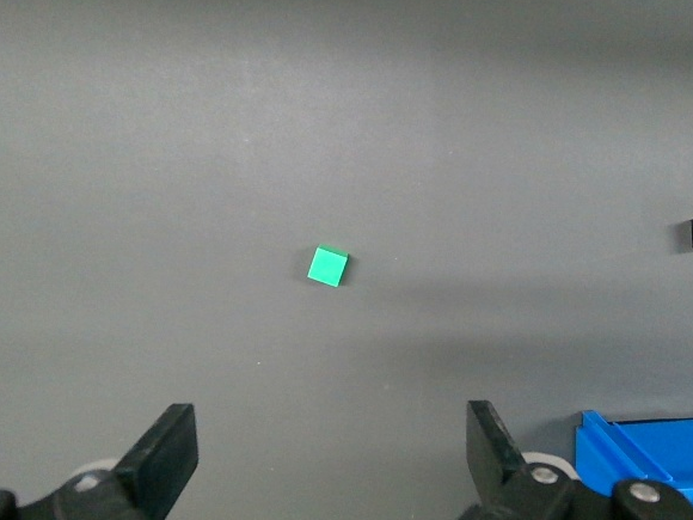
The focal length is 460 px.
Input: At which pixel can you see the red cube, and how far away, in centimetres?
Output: red cube not found
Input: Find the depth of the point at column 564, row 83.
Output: about 50.8cm
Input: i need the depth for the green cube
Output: about 52.4cm
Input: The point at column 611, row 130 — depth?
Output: about 51.4cm
